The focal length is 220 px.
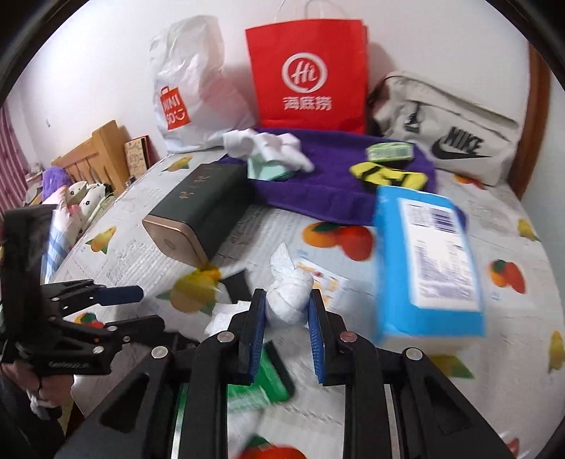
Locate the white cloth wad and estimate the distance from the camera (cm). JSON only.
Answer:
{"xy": [288, 298], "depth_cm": 11.2}

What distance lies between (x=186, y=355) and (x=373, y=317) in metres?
0.159

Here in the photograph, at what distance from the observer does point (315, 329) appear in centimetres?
9.1

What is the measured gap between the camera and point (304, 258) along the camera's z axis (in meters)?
0.228

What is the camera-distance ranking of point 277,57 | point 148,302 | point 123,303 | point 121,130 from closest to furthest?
1. point 123,303
2. point 148,302
3. point 277,57
4. point 121,130

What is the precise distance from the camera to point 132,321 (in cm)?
12.9

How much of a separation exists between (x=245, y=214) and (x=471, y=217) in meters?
0.345

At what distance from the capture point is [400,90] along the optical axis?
0.299 m

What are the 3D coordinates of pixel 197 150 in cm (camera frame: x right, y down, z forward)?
(-21.4, -21.5, 45.9)

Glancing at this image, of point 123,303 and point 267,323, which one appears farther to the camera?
point 123,303

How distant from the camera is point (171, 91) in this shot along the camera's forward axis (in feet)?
1.069

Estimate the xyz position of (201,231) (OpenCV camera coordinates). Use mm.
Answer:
(-86, -9, 206)

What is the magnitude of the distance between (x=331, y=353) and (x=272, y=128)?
0.444 m

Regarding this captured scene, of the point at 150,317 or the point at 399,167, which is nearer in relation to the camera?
the point at 150,317

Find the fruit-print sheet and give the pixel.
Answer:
(512,226)

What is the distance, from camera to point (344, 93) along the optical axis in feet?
1.076

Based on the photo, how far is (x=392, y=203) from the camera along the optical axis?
0.615 feet

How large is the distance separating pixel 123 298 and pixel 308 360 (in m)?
0.193

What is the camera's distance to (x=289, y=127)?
421mm
